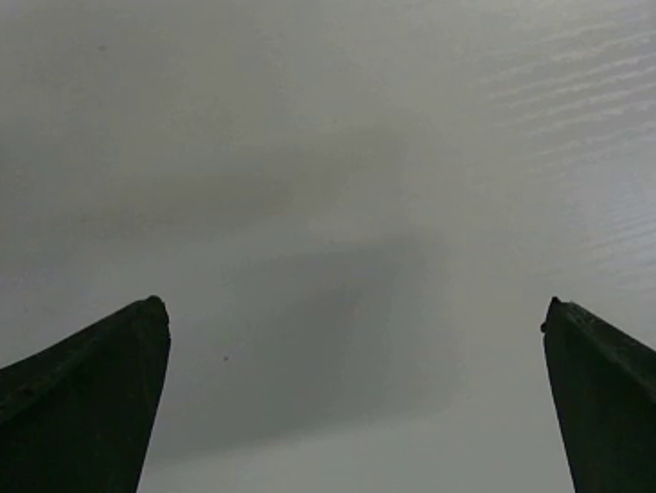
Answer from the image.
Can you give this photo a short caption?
Open gripper over a bare grey surface
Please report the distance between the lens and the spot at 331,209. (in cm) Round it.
21 cm
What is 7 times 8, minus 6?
50
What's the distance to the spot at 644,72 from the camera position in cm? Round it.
19 cm
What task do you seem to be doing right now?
No particular task is clear, as my gripper is just open over an empty surface.
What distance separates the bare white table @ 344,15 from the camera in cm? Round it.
19 cm
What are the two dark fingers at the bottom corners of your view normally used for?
They are normally used for gripping and holding objects.
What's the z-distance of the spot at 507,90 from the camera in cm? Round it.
19 cm
